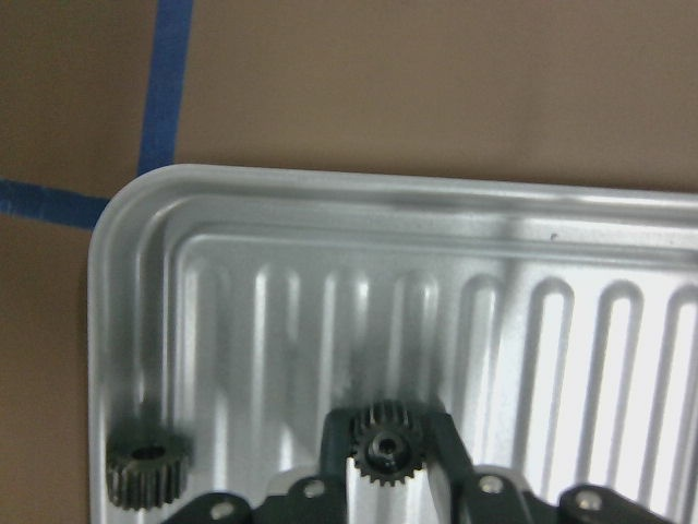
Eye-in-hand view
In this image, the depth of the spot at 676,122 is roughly 14.4 cm.
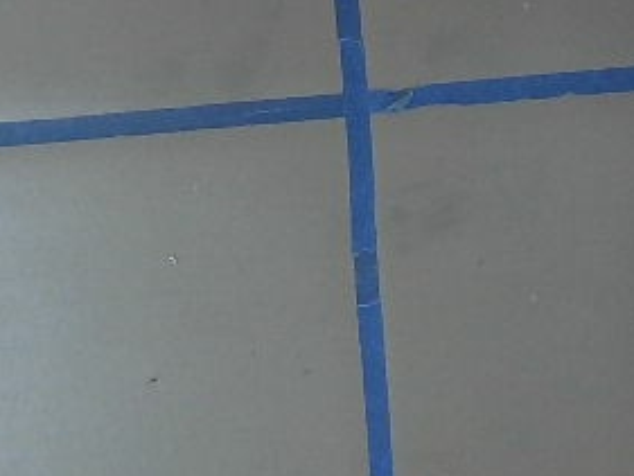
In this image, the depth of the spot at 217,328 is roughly 44.5 cm.
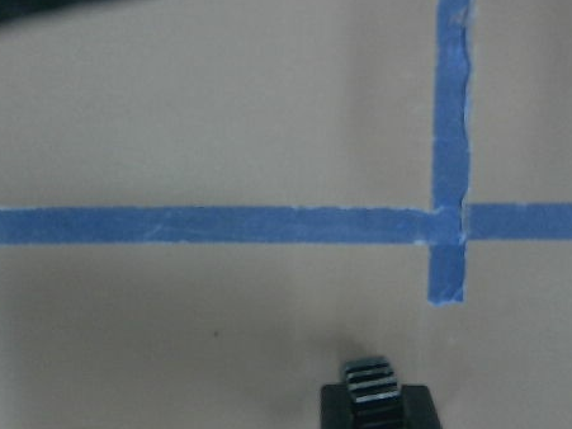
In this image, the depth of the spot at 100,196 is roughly 16.1 cm.
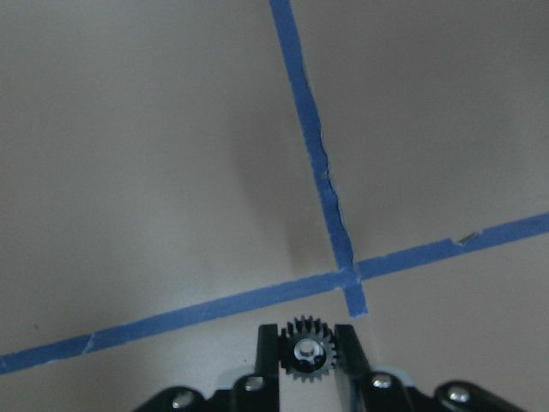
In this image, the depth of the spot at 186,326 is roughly 20.7 cm.
